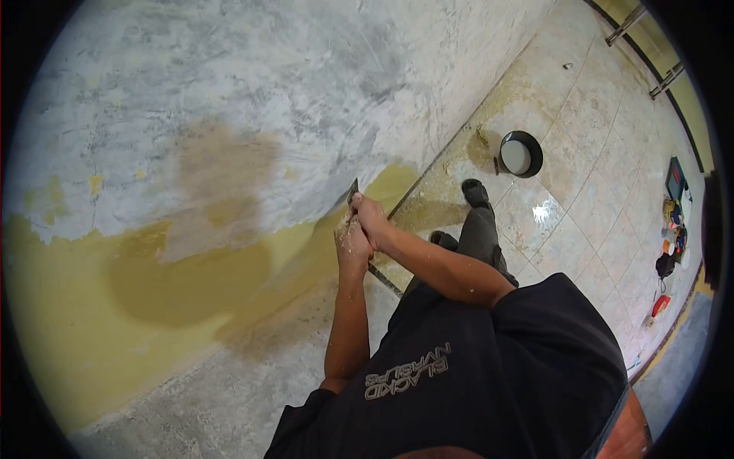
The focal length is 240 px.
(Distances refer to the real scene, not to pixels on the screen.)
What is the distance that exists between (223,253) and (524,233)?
139.1 cm

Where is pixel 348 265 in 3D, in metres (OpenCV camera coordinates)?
(-0.024, 0.059, 0.390)

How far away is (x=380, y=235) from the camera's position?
0.40 meters

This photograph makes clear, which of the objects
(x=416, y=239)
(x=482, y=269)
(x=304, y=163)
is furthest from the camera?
(x=416, y=239)

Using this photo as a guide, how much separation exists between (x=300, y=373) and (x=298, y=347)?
0.10 m

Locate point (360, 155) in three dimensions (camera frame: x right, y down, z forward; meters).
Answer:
(-0.002, -0.143, 0.432)

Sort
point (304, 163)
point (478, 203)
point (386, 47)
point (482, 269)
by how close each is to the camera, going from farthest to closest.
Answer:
point (478, 203) → point (482, 269) → point (304, 163) → point (386, 47)

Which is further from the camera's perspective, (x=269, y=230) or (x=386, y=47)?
(x=269, y=230)

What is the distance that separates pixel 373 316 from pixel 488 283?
80.2cm

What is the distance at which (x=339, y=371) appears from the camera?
1.209 ft

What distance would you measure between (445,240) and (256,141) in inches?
47.60

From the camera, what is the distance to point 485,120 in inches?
42.91

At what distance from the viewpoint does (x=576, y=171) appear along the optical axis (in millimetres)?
926

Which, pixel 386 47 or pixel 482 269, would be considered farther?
pixel 482 269

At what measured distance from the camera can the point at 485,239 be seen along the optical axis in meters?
0.61

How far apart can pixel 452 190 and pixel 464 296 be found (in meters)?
1.00

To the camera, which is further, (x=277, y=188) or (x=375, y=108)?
(x=375, y=108)

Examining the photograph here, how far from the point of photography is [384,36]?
20.6 cm

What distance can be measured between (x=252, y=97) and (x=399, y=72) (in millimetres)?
239

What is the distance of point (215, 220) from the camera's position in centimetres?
23.2

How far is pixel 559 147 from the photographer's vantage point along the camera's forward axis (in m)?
0.94

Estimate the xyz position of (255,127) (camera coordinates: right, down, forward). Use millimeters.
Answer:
(-101, -97, 189)

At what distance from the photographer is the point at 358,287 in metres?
0.40
